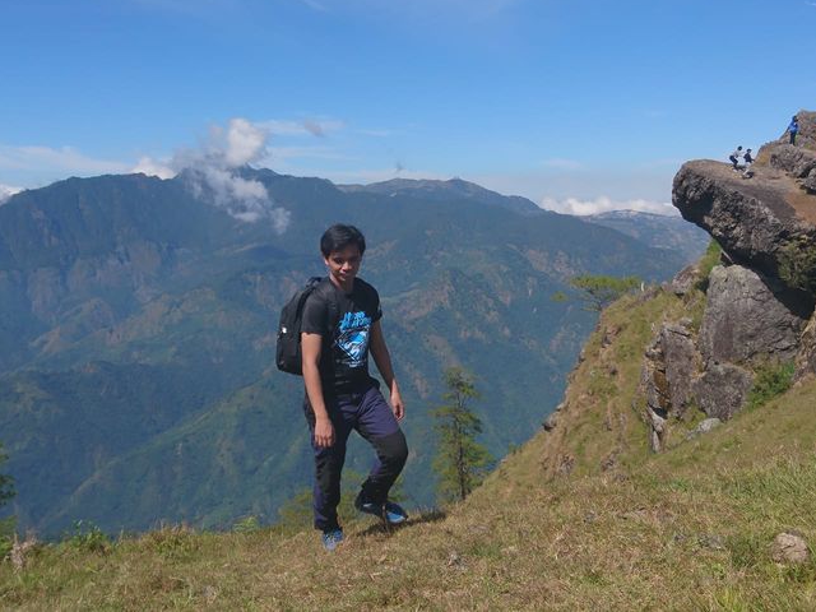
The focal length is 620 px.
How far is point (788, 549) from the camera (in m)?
4.59
